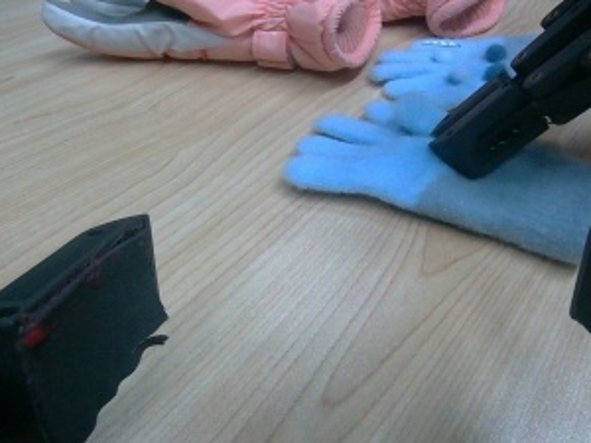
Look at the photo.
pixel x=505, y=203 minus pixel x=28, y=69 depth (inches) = -5.1
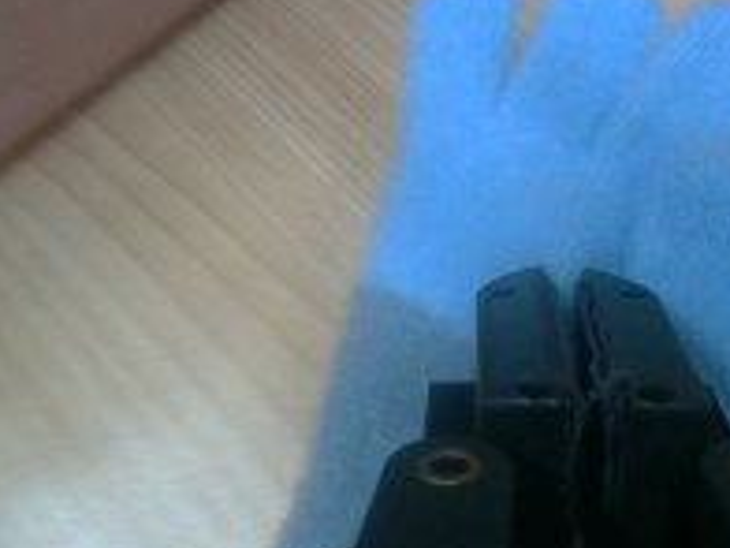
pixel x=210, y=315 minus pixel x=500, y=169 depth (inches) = 2.2
